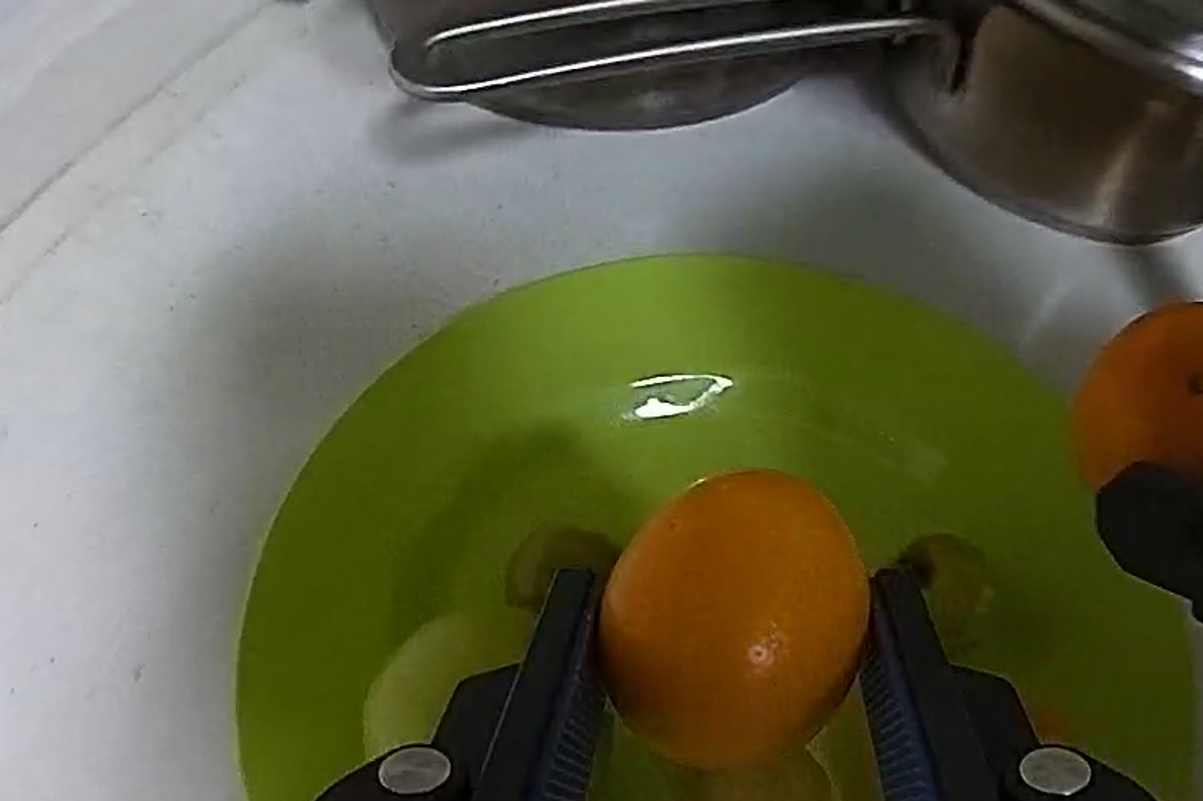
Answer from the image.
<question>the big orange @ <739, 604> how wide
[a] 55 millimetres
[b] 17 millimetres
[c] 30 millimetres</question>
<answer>[c] 30 millimetres</answer>
